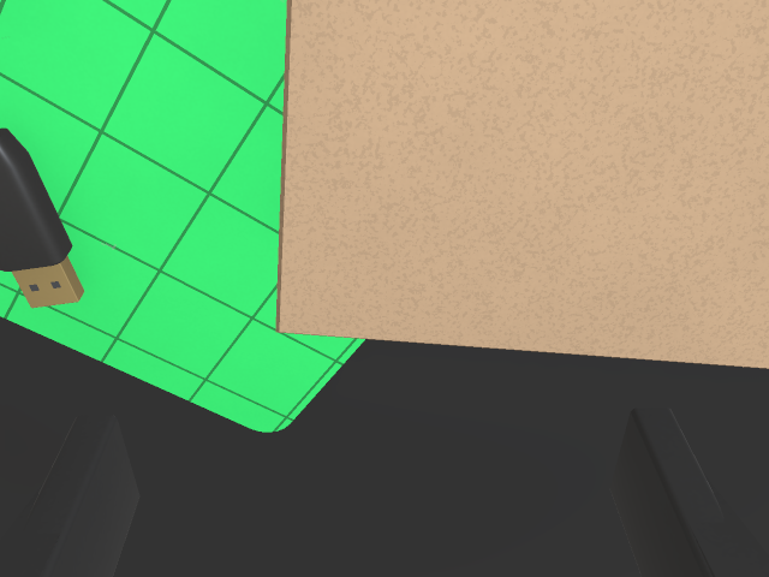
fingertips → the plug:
3.6 in
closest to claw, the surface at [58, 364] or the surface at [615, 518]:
the surface at [58, 364]
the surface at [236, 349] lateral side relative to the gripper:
left
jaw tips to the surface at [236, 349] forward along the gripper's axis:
2.4 in
